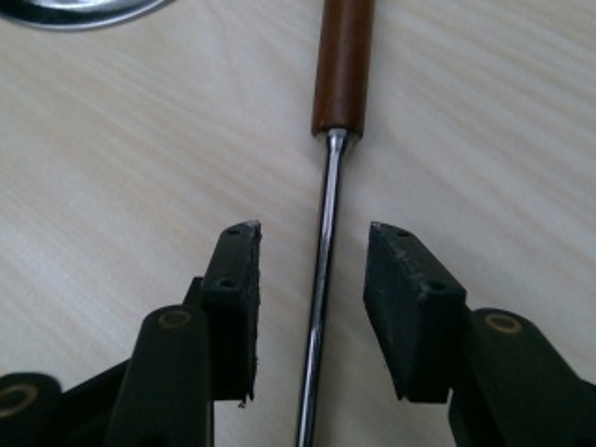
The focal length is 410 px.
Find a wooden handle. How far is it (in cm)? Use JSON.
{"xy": [347, 32], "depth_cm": 13.6}
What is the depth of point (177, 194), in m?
0.147
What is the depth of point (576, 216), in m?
0.133
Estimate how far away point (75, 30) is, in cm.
16.1
